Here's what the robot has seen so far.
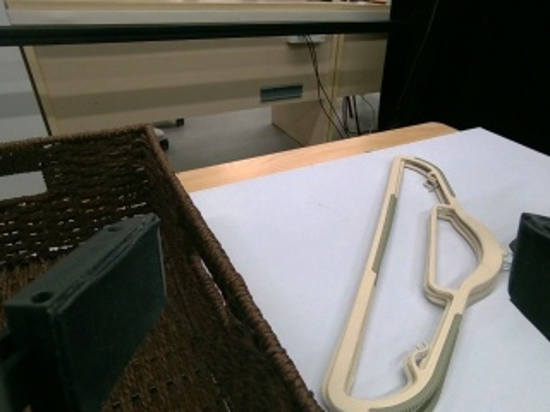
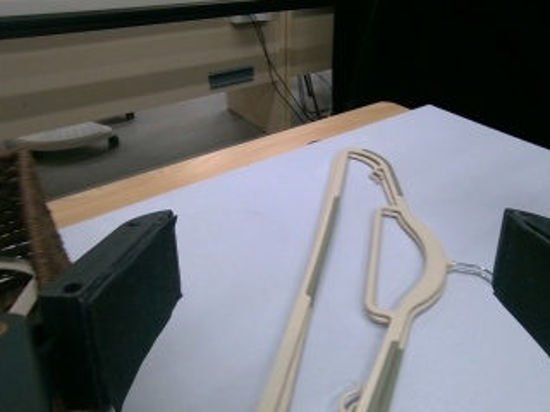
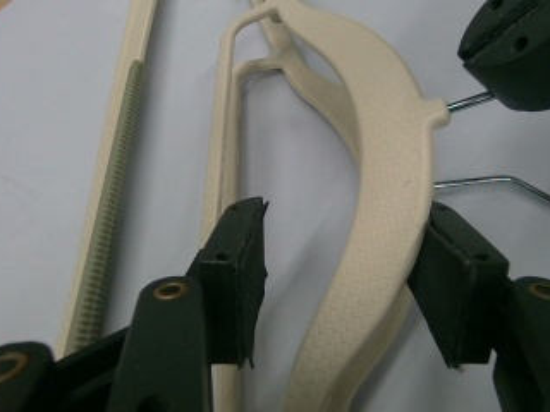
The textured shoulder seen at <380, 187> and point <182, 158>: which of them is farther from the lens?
point <182, 158>
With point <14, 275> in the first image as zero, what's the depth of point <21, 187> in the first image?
98.7 cm
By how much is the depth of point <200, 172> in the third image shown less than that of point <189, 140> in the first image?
194.1 cm
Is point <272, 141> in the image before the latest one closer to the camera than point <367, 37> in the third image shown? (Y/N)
N
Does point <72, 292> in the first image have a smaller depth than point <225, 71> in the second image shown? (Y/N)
Y
